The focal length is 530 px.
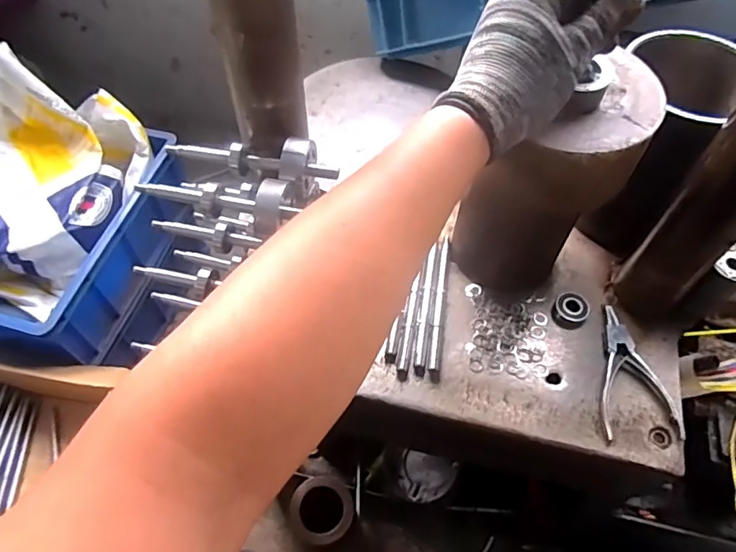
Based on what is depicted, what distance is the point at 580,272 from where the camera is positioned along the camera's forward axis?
58.2 centimetres

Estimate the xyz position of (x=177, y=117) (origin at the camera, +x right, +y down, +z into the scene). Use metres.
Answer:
(-0.482, -0.400, 1.351)

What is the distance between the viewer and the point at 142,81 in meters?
1.25

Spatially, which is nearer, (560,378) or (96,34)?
(560,378)

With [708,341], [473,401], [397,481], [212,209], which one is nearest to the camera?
[212,209]

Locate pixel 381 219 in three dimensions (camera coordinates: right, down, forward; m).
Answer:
(0.007, -0.030, 0.286)

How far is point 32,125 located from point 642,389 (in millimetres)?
998

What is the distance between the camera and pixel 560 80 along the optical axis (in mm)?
337

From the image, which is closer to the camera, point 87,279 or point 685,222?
point 685,222

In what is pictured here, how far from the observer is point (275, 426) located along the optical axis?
0.24 meters

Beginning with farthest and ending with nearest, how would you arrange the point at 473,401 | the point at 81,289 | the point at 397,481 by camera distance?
the point at 397,481 → the point at 81,289 → the point at 473,401

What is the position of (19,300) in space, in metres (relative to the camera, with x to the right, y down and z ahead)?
(-0.537, 0.038, 0.823)

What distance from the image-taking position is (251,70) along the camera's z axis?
1.403 feet

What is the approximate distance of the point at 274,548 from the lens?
32.46 inches

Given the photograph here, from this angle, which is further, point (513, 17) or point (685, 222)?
point (685, 222)

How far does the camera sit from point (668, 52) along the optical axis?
21.47 inches

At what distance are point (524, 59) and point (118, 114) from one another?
747mm

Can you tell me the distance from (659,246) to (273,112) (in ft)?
1.23

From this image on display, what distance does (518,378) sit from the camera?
0.52 meters

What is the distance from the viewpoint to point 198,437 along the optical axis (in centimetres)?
21.4

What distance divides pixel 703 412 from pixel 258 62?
22.97 inches

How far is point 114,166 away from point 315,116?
0.42m

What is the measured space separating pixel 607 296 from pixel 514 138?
28.4 cm
